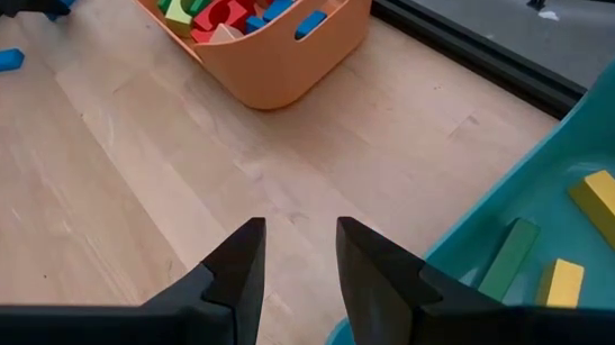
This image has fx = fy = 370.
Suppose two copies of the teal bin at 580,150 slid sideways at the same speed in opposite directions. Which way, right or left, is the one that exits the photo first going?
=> right
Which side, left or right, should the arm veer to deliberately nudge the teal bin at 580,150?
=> right
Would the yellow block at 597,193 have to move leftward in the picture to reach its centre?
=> yes
